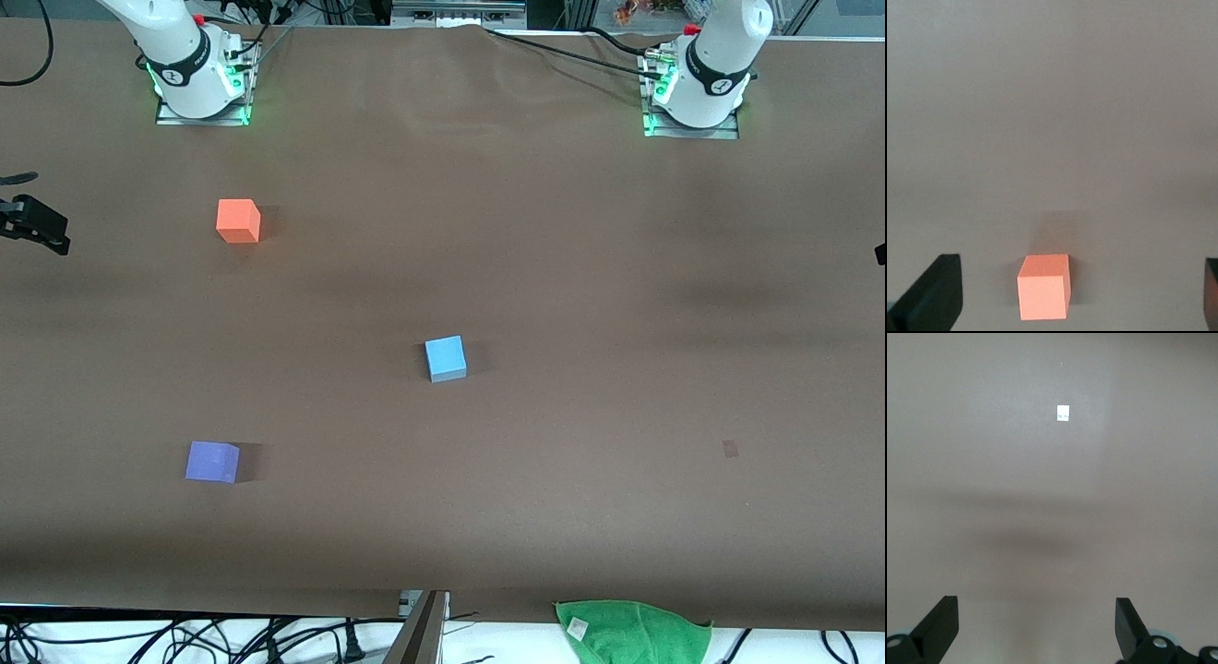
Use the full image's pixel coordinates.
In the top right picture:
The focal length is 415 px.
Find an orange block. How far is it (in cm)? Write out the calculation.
Location: (1045, 286)
Edge pixels: (1017, 287), (1071, 286)
Apparent size = sqrt((1071 - 1017)^2 + (287 - 286)^2) = 54 px
Physical size ≈ 7.1 cm
Depth = focal length * physical size / apparent size = 415 * 7.1 / 54 = 54.6 cm
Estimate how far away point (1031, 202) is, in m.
0.58
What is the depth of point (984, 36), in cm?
53.4
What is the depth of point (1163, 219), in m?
0.58
